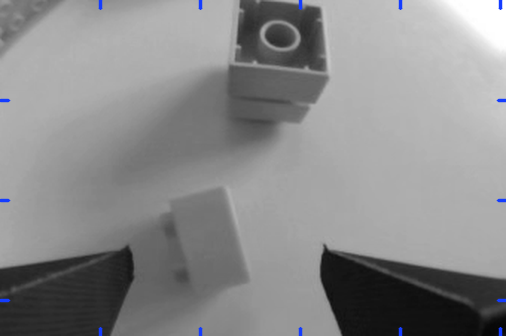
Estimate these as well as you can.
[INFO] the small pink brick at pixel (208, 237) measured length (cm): 3
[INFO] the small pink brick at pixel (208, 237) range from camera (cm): 10
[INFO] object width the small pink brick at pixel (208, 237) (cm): 2
